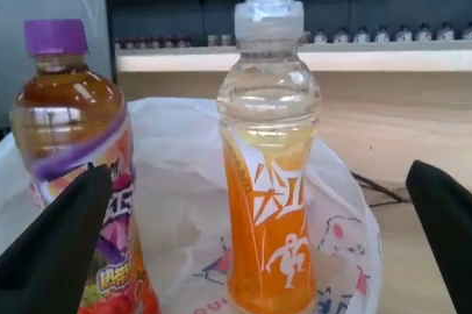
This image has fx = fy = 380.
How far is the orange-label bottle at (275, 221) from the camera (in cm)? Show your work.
Real span ≈ 5.1 cm
Endpoints: (231, 223), (305, 221)
Span in pixels = √((305 − 231)² + (223 − 221)²) = 74 px
Depth = focal length × real span ÷ span in pixels = 380 × 5.1 ÷ 74 = 26.2 cm
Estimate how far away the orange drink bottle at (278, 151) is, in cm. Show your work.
Real span ≈ 5.4 cm
Endpoints: (223, 151), (309, 151)
Span in pixels = 309 − 223 = 86 px
Depth = focal length × real span ÷ span in pixels = 380 × 5.4 ÷ 86 = 23.9 cm
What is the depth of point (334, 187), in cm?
32.4
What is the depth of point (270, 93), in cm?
22.1
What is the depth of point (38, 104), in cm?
20.0
